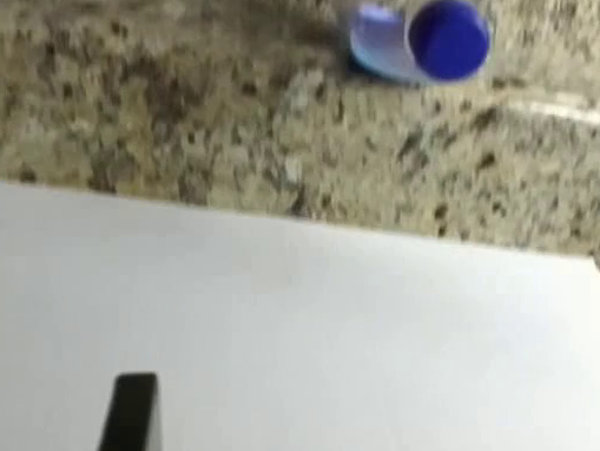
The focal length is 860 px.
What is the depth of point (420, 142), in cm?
44.1
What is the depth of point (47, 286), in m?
0.374
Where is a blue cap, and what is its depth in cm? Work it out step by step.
Position in the image: (449, 31)
Edge pixels: (430, 1), (468, 76)
Apparent span = sqrt((468 - 430)^2 + (76 - 1)^2) = 84 px
Physical span: about 3.4 cm
Depth = focal length * physical span / apparent span = 860 * 3.4 / 84 = 34.8 cm
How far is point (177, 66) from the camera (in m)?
0.411
